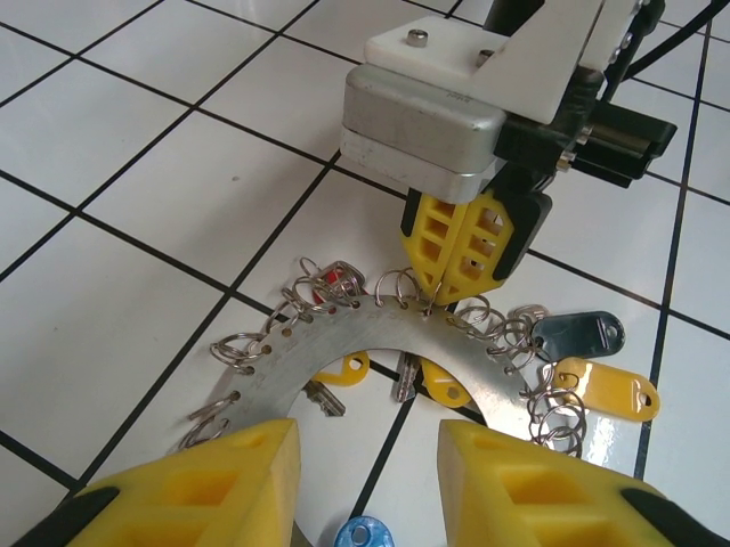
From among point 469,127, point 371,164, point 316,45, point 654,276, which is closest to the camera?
point 469,127

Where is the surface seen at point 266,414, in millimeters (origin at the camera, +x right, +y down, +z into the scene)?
(-40, 58, 189)

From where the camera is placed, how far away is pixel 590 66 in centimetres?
9.8

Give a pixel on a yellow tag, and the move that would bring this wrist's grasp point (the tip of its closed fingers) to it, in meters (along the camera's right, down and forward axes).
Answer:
(605, 388), offset (0.109, 0.017, 0.110)

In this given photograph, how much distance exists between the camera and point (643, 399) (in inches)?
8.03

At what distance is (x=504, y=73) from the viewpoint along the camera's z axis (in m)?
0.102

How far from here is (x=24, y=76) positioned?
293mm

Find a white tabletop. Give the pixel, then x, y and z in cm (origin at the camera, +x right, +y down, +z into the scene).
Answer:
(137, 148), at (-13.4, -7.6, 26.7)

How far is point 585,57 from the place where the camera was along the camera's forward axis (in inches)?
3.77

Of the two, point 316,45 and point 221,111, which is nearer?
point 221,111

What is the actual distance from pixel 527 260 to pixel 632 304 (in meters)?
0.058

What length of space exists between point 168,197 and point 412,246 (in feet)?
0.464

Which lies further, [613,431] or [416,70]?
[613,431]

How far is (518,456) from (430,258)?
0.136 meters

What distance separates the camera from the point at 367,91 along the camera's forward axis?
11.3cm

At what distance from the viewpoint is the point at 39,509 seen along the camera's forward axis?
0.168 meters

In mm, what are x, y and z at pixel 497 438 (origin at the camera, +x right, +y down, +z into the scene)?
(24, 29, 81)

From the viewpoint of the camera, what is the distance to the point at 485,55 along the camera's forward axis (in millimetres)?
112

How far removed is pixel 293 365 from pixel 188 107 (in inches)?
7.52
